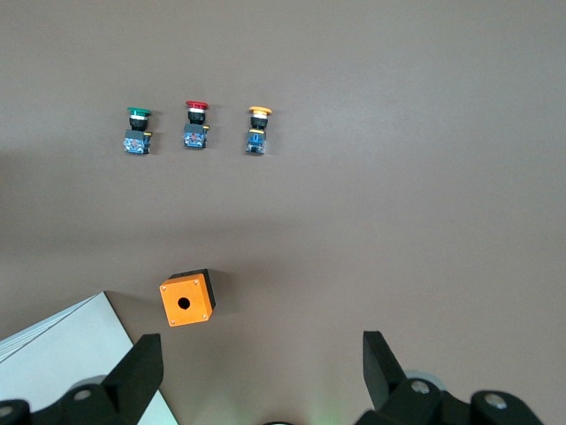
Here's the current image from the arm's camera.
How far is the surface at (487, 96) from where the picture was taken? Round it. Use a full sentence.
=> From the viewpoint of this photo, the surface at (487, 96) is 60 cm away.
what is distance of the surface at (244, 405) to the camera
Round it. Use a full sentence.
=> From where the picture was taken, the surface at (244, 405) is about 70 cm away.
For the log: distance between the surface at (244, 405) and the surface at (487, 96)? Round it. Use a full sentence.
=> The vector from the surface at (244, 405) to the surface at (487, 96) has a length of 75 cm.
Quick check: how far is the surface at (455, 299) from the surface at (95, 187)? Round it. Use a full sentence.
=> distance from the surface at (455, 299) to the surface at (95, 187) is roughly 72 cm
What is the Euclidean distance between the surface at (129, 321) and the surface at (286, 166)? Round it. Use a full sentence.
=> As the crow flies, the surface at (129, 321) to the surface at (286, 166) is 44 cm.
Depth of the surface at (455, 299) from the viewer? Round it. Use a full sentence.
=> The camera's distance to the surface at (455, 299) comes out to 65 cm.
